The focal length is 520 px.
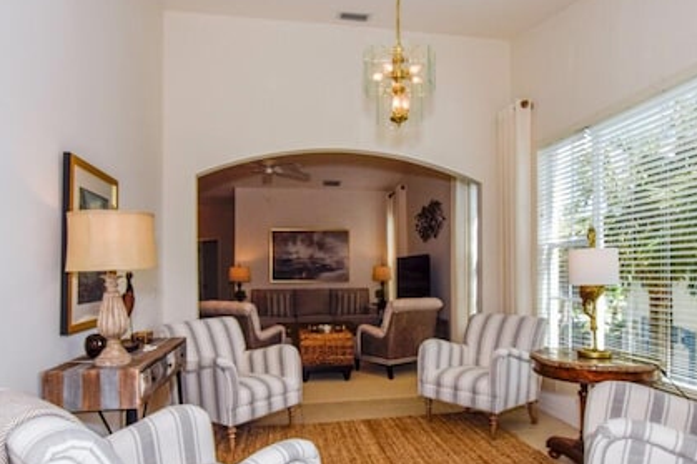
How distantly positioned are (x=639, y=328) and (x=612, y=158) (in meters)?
1.24

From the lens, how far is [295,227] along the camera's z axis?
371 inches

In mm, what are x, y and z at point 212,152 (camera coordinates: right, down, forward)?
(-1150, -659, 4487)

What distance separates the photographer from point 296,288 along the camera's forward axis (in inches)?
363

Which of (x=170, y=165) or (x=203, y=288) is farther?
(x=203, y=288)

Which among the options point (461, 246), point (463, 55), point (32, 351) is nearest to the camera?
point (32, 351)

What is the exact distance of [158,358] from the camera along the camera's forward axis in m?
2.64

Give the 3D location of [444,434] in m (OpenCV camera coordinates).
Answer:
(0.73, 1.54, 3.79)

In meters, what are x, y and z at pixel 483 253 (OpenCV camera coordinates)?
(1.30, 0.22, 5.00)

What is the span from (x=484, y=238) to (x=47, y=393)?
3885 mm

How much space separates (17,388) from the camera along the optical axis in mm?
2028

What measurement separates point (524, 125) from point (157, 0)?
10.4 ft

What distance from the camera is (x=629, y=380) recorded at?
9.27 ft

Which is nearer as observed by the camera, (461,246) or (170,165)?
(170,165)

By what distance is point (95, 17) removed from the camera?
2.98 m

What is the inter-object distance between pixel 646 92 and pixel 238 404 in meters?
3.46

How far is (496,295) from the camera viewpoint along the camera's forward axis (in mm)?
4932

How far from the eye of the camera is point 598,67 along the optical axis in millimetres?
3973

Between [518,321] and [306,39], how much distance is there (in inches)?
118

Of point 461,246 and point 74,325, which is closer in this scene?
point 74,325

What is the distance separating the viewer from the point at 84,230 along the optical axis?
2.23 m

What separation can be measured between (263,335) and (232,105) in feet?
8.13

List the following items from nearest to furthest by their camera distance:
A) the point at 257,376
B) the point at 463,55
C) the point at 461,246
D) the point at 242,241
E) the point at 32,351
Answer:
the point at 32,351
the point at 257,376
the point at 463,55
the point at 461,246
the point at 242,241
